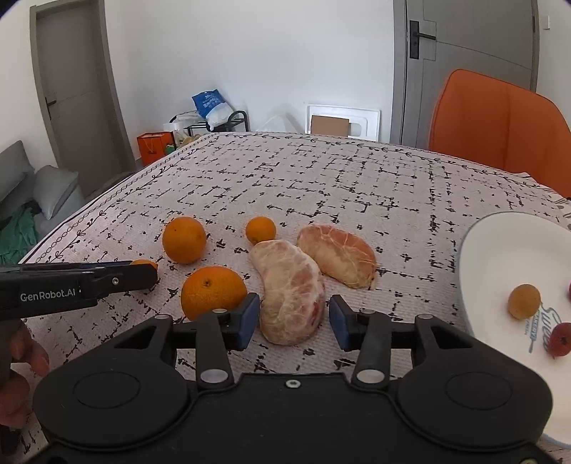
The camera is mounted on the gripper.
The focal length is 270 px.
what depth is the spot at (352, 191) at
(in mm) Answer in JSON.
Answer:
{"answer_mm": 279}
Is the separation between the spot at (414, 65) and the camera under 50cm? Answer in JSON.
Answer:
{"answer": false}
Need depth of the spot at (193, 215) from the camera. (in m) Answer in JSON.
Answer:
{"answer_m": 0.256}
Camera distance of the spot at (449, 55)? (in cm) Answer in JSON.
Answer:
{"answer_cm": 101.2}
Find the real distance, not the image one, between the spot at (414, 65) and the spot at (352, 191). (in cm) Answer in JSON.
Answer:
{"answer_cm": 138.2}
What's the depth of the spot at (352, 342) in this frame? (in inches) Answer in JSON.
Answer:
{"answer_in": 3.6}
